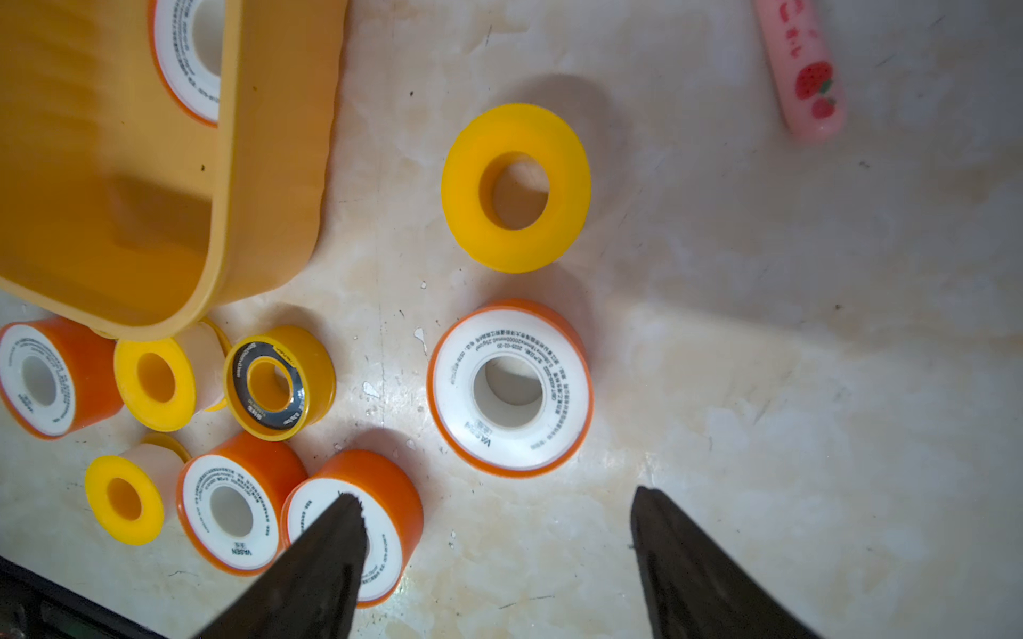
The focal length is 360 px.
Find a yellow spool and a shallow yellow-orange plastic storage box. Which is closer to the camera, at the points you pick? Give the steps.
Yellow spool: at (513, 131), depth ≈ 13.4 cm
Shallow yellow-orange plastic storage box: at (161, 211), depth ≈ 20.6 cm
Depths: 13.4 < 20.6
Answer: yellow spool
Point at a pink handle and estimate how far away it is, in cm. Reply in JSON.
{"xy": [811, 94], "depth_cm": 12.3}
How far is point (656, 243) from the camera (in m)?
0.153
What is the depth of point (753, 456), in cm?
15.9
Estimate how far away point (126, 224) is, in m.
0.205
